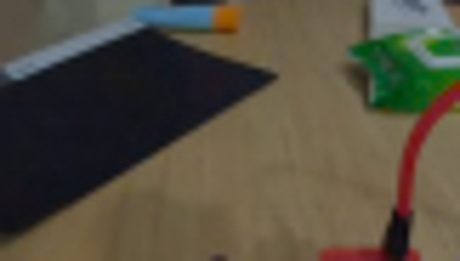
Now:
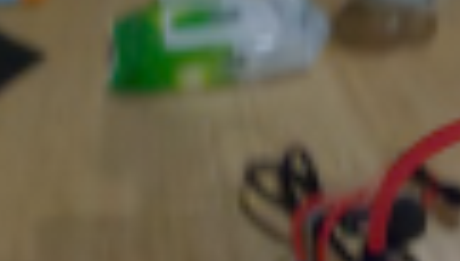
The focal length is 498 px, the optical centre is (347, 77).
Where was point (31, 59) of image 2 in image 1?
[263, 76]
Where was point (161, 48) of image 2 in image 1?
[425, 68]
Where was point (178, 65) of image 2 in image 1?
[447, 83]
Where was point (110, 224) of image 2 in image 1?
[440, 215]
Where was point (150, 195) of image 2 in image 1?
out of view
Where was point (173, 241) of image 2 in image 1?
out of view
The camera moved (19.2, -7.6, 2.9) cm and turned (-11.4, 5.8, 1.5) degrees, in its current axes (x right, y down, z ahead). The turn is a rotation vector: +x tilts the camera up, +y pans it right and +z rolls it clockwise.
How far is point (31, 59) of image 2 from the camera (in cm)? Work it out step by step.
Match in image 1: (263, 76)
Lens distortion: too large to triangulate
Depth by eye ≈ 44.1 cm
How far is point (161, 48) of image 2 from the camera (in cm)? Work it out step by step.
Match in image 1: (425, 68)
Lens distortion: too large to triangulate
Depth by eye ≈ 42.4 cm
